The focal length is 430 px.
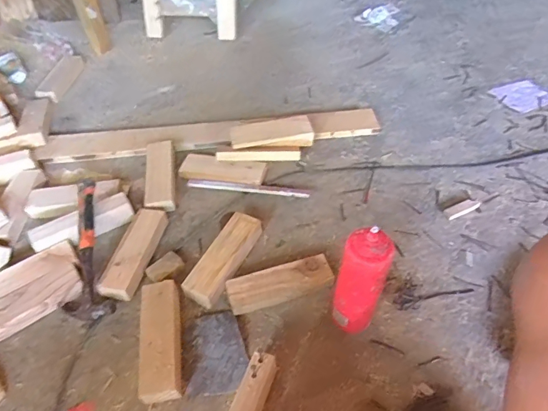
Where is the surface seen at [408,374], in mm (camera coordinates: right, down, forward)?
(217, 273, 692)

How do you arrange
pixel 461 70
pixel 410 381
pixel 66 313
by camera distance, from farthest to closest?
pixel 461 70
pixel 66 313
pixel 410 381

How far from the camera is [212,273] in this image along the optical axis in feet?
2.54

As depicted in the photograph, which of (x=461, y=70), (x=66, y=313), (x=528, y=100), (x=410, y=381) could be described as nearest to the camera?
(x=410, y=381)

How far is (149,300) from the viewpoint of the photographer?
744mm

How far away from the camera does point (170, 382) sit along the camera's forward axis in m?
0.65

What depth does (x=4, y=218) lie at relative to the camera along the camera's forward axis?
86.6 centimetres

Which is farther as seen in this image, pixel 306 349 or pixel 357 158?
pixel 357 158

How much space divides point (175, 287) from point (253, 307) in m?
0.14

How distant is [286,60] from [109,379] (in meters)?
1.02

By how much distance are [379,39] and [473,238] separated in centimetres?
83.6

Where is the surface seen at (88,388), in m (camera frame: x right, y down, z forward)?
(-0.303, 0.299, 0.699)

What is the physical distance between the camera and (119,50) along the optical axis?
140.9 centimetres

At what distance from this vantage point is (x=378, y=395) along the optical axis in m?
0.68

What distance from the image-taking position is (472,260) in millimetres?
840

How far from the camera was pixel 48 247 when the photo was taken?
83.6 centimetres

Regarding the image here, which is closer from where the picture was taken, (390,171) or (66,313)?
(66,313)

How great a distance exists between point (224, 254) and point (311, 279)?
0.17 metres

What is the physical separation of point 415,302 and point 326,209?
27.0 centimetres

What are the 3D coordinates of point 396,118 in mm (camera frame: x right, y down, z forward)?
(317, -226, 1109)

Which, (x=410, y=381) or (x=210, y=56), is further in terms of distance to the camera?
(x=210, y=56)

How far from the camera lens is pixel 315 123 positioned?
106.9 cm

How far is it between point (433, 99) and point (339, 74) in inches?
11.70
